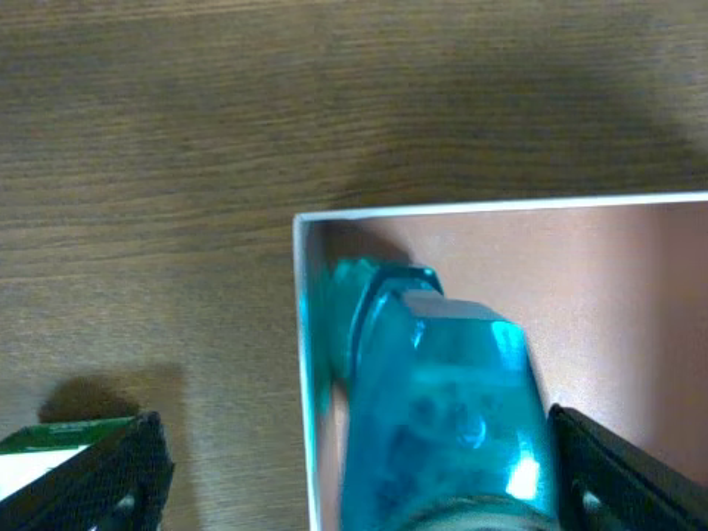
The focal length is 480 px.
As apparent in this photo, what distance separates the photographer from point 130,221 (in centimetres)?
21.1

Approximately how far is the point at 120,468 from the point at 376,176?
6.11 inches

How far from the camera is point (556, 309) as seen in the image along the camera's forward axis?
21.1 centimetres

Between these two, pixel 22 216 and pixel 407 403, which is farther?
pixel 22 216

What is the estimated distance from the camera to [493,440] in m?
0.075

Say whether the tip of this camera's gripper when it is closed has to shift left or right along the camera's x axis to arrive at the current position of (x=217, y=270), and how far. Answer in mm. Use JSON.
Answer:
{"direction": "left", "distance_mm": 61}

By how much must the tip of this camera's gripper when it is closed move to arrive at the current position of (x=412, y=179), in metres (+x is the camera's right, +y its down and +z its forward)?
(0.024, -0.071, 0.112)

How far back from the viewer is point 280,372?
0.216 meters

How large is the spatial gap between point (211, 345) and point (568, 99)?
0.189 meters

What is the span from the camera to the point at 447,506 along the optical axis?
0.069m

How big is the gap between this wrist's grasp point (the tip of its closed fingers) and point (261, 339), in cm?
12.6

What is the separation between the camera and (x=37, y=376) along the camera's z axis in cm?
21.8

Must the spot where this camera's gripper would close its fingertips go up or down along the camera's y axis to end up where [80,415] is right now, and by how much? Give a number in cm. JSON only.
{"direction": "down", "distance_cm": 3.4}

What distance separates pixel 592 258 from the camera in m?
0.208

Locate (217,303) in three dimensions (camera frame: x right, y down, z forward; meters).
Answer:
(-0.060, 0.017, 0.213)

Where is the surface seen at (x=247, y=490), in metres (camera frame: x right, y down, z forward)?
(-0.049, 0.104, 0.221)

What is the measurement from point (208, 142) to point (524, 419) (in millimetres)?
176

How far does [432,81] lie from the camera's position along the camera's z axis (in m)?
0.203

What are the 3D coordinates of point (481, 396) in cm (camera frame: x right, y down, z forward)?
(2.1, 2.2, 7.9)

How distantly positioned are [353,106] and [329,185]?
0.035 meters

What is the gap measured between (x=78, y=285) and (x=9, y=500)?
171 millimetres

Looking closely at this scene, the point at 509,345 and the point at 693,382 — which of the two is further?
the point at 693,382

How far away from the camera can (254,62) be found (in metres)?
0.204

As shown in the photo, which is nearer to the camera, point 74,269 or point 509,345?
point 509,345

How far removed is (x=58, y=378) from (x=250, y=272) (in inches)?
3.97
